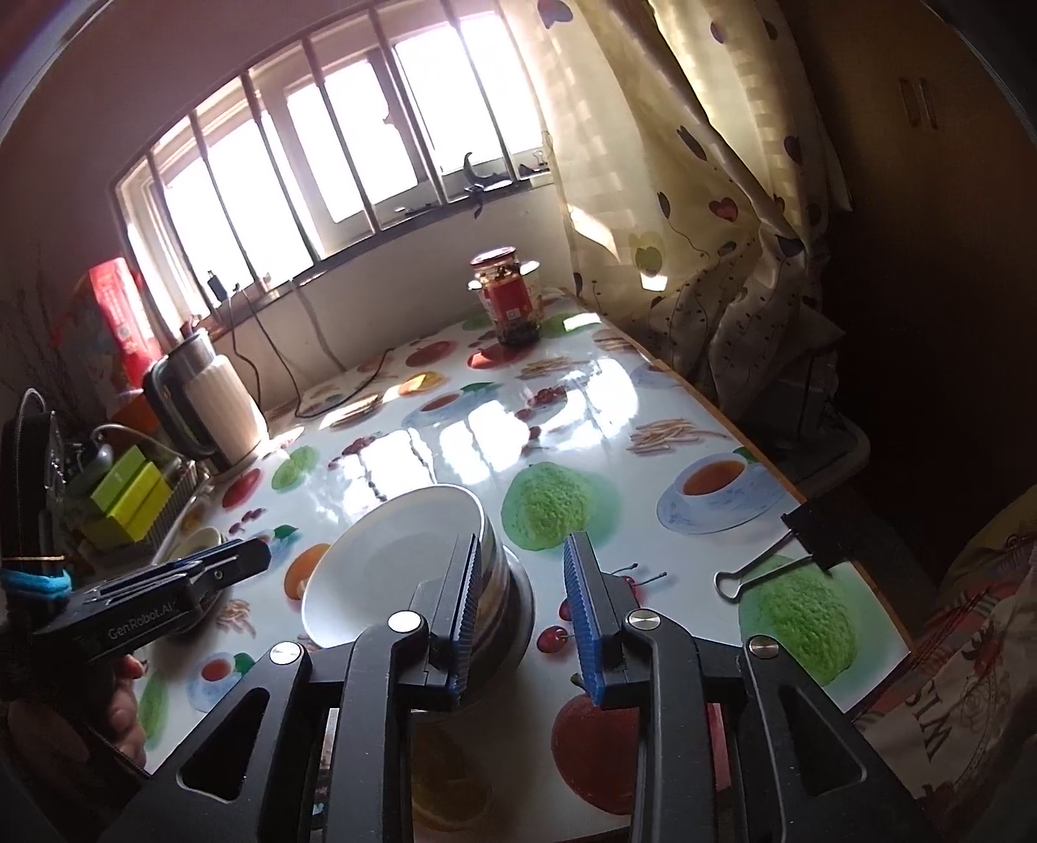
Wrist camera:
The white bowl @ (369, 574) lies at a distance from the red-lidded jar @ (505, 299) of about 41 centimetres.
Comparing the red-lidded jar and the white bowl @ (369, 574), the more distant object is the red-lidded jar.
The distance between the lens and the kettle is 47 centimetres.
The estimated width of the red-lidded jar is 6 centimetres.
